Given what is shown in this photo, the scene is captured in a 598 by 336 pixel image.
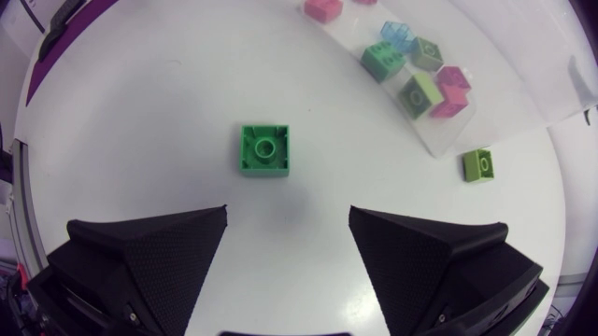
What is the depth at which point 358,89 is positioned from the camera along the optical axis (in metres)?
0.181

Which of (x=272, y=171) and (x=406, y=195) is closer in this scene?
(x=272, y=171)

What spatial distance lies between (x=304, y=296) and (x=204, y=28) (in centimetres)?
27.9

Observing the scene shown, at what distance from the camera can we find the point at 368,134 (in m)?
0.168

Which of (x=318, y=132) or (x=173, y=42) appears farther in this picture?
(x=173, y=42)

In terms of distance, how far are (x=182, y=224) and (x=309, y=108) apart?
135mm

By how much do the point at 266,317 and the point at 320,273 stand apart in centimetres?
5.3

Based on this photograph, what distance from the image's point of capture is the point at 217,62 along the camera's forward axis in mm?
182

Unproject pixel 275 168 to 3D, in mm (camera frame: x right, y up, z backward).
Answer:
(-9, -7, -131)

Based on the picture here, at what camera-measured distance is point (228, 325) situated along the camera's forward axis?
0.389 feet

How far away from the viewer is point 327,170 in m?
0.158

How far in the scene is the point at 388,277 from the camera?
2.56 inches

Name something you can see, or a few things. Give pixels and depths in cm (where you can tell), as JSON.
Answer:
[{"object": "small lime brick", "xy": [478, 163]}, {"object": "green brick", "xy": [264, 148], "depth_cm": 14.5}]

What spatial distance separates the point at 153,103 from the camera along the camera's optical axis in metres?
0.167

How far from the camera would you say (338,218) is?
14.8 centimetres

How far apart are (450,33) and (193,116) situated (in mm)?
309

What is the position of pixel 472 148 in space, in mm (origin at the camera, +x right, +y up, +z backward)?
(203, 9, -173)

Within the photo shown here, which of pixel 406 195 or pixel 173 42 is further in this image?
pixel 173 42
